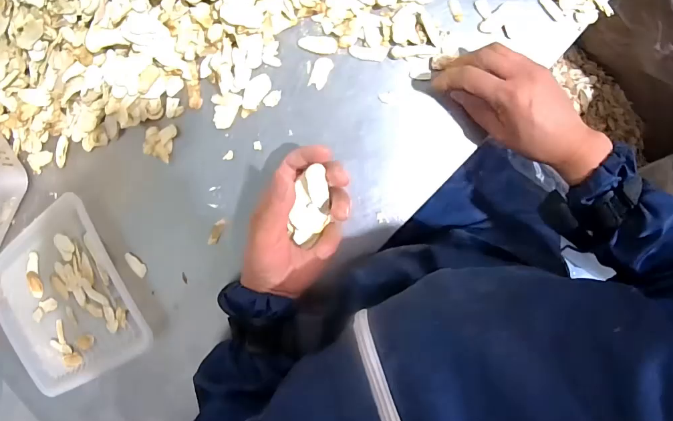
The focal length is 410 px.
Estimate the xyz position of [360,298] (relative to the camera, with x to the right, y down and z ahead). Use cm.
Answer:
(2.2, 8.2, 37.4)

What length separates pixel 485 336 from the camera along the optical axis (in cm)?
21.1

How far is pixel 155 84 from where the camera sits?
388 millimetres

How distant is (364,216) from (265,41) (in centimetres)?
20.2

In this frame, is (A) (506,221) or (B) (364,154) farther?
(A) (506,221)

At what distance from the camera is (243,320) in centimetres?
37.0

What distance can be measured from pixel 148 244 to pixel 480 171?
15.39 inches

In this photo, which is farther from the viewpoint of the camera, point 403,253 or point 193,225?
point 193,225

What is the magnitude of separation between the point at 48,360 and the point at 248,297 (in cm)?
35.7

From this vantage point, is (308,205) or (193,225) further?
(193,225)

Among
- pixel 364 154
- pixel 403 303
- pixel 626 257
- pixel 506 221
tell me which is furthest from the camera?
pixel 506 221

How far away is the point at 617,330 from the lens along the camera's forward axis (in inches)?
6.77

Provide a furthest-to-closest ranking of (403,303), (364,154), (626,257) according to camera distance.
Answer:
(364,154)
(626,257)
(403,303)

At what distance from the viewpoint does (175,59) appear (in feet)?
1.229

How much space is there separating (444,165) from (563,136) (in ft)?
0.407

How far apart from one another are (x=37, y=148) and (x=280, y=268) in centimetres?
35.3

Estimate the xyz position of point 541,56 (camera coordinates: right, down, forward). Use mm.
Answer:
(216, -162, 374)

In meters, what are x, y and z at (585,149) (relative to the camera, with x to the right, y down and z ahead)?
(0.215, -0.052, 0.307)

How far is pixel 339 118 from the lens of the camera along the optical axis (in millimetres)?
399

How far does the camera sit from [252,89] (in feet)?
1.295

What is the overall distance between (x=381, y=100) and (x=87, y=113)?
32.6 centimetres

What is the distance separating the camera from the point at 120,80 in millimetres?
347

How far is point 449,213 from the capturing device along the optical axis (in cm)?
45.8
